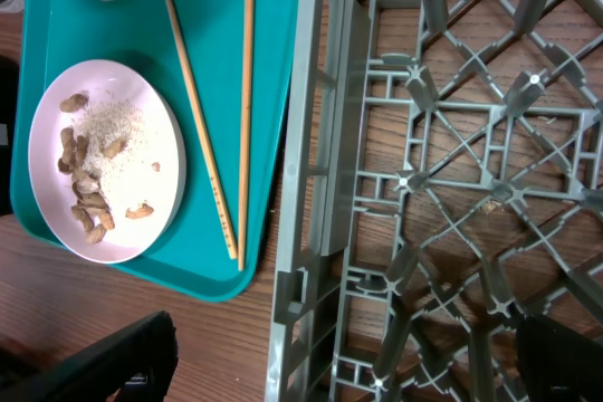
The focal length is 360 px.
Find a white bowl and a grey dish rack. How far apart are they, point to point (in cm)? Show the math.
White bowl: at (102, 78), depth ≈ 34.0 cm
Grey dish rack: at (316, 367), depth ≈ 25.3 cm
Difference across the image ≈ 31.4 cm
Depth difference = 34.0 − 25.3 = 8.7 cm
Straight-line distance = √(difference across the image² + depth difference²) = √(31.4² + 8.7²) = 32.6 cm
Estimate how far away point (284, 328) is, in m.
0.195
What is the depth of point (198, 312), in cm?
33.6
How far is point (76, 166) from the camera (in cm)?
34.1
